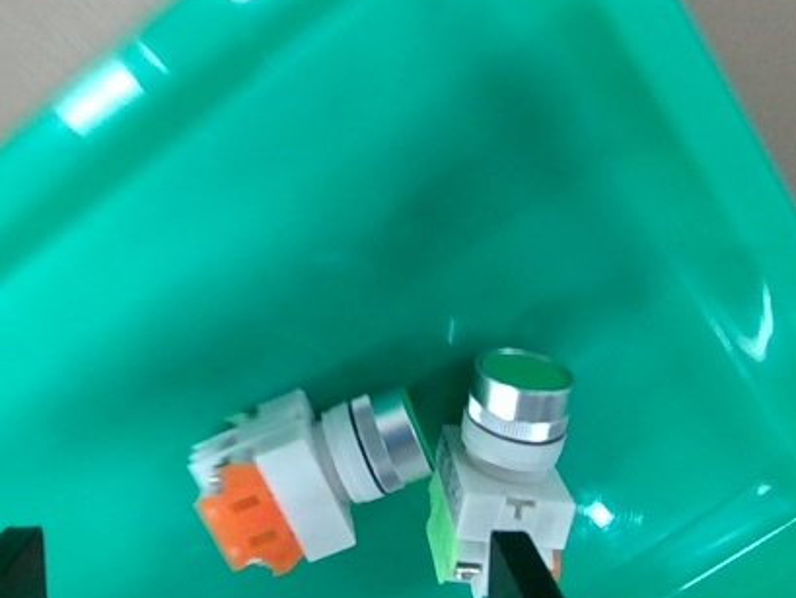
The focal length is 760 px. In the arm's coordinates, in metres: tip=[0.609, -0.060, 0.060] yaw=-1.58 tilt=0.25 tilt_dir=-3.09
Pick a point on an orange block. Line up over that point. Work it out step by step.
Orange block: pixel (250, 519)
Where the gripper would land: (275, 458)
Error right in the image ≈ -0.008 m
Error up in the image ≈ -0.020 m
Image right, in the arm's axes = (cos(yaw), sin(yaw)) = (cos(-1.58), sin(-1.58)) = (-0.009, -1.000)
Image up, in the arm's axes = (-sin(yaw), cos(yaw)) = (1.000, -0.009)
Move = error right · image right + error up · image up = -0.008 · (-0.009, -1.000) + (-0.020) · (1.000, -0.009) = (-0.020, 0.008) m
Target = tip + move = (0.609, -0.060) + (-0.020, 0.008) = (0.589, -0.052) m
Distance to move = √((-0.020)² + 0.008²) = 0.022 m
Lined up before moving (within 0.02 m)? 0.022 ≥ 0.02, so no
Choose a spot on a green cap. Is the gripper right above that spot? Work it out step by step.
Green cap: pixel (528, 371)
Where the gripper would land: (275, 458)
Error right in the image ≈ 0.069 m
Error up in the image ≈ 0.015 m
Image right, in the arm's axes = (cos(yaw), sin(yaw)) = (cos(-1.58), sin(-1.58)) = (-0.009, -1.000)
Image up, in the arm's axes = (-sin(yaw), cos(yaw)) = (1.000, -0.009)
Move = error right · image right + error up · image up = 0.069 · (-0.009, -1.000) + 0.015 · (1.000, -0.009) = (0.014, -0.069) m
Target = tip + move = (0.609, -0.060) + (0.014, -0.069) = (0.623, -0.129) m
Distance to move = √(0.014² + (-0.069)²) = 0.070 m
Lined up (within 0.02 m)? 0.070 ≥ 0.02, so no
